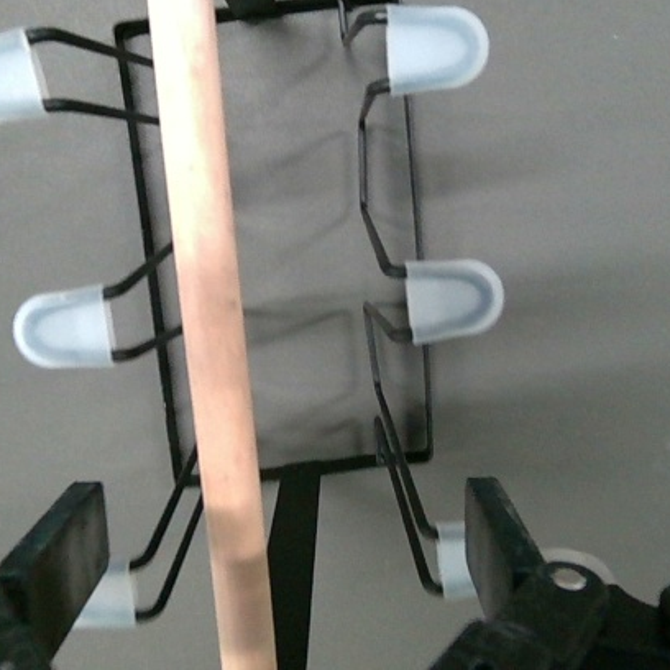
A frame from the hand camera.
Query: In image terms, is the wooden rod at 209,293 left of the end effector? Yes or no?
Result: yes
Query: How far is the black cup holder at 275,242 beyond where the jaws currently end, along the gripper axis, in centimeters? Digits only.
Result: 15.1
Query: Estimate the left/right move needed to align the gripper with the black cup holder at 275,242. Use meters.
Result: left: 0.016
